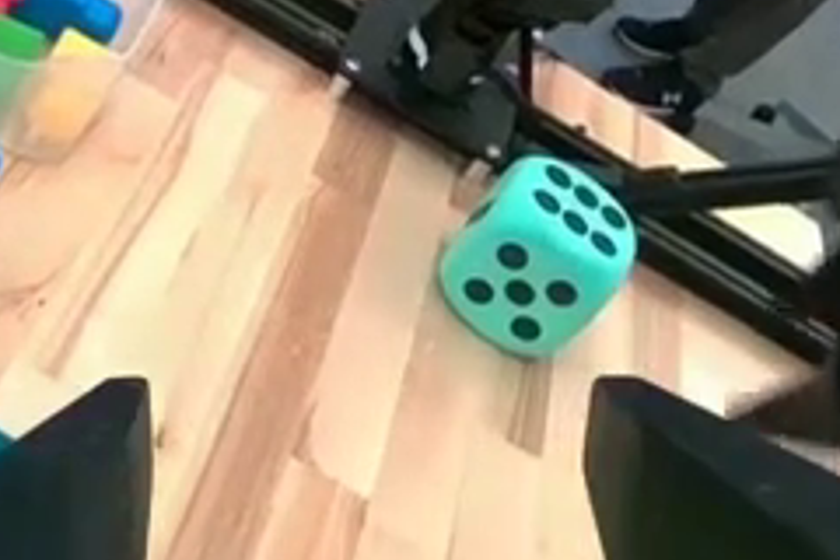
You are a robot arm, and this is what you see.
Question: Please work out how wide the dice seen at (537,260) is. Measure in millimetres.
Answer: 85 mm

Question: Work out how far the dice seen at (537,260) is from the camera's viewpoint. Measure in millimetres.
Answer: 597 mm

